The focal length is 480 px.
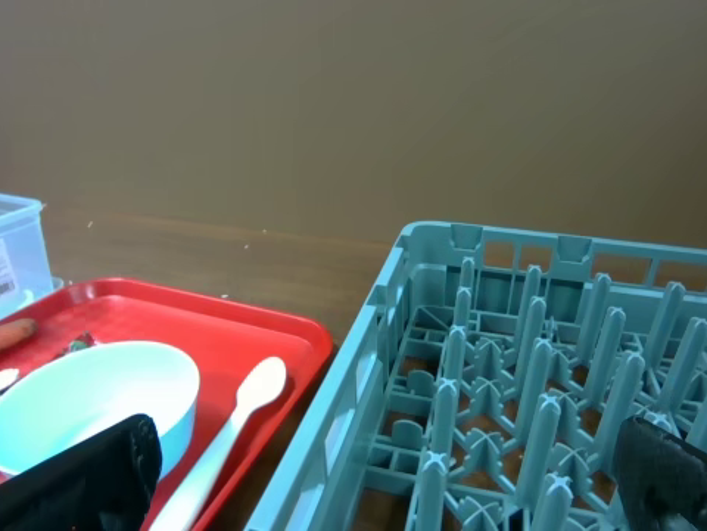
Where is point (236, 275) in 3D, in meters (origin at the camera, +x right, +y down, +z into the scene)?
(-0.134, 0.011, 0.564)

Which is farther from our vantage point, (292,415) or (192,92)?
(192,92)

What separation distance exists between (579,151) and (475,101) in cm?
13.2

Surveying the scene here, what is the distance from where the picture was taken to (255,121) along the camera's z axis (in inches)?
24.41

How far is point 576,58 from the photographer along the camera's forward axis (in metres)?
0.49

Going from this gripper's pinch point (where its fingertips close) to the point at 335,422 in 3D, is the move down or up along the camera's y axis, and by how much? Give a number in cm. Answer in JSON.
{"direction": "down", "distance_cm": 4.6}

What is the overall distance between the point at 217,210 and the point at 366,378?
1.564ft

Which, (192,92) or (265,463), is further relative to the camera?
(192,92)

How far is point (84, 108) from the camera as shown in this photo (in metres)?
0.68

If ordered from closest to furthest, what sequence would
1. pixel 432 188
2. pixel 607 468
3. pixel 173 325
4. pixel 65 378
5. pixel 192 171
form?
pixel 607 468 → pixel 65 378 → pixel 173 325 → pixel 432 188 → pixel 192 171

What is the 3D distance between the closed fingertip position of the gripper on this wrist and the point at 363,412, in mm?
192

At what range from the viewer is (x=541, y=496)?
0.26m

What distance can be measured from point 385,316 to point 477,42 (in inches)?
13.85

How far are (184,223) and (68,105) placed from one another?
22.3cm

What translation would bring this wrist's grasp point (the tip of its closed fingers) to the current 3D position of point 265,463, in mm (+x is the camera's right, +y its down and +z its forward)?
(-63, 94, 219)

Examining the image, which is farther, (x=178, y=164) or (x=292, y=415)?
(x=178, y=164)

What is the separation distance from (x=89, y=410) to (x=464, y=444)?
0.26m

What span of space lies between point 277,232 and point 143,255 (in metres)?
0.17

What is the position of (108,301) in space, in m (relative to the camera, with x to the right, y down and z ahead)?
(-0.250, 0.037, 0.506)

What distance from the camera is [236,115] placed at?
24.58 inches

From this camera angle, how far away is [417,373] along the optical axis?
356 mm

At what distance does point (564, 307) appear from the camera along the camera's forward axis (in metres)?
0.42

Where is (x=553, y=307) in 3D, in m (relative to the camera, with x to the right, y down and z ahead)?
(0.180, 0.038, 0.418)

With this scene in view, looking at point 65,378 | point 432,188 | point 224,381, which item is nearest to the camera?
point 65,378

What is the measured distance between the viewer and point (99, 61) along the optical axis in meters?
0.65

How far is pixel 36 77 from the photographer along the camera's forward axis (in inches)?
26.86

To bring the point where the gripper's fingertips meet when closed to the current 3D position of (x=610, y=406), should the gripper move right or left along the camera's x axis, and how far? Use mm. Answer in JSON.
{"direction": "right", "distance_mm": 159}
